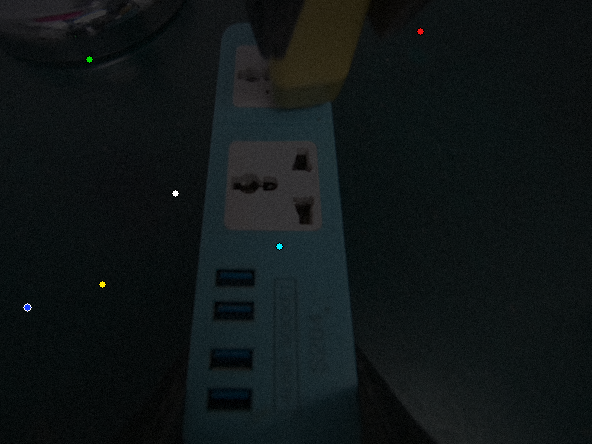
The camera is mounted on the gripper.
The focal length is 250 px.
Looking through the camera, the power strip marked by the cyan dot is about 3.2 in away.
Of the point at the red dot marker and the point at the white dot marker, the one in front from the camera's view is the point at the white dot marker.
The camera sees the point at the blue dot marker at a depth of 3.7 in.
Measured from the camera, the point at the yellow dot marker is 3.9 in away.
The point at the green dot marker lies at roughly 5.7 in from the camera.
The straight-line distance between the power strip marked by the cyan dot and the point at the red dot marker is 7.0 in.
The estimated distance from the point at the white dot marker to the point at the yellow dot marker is 1.9 in.
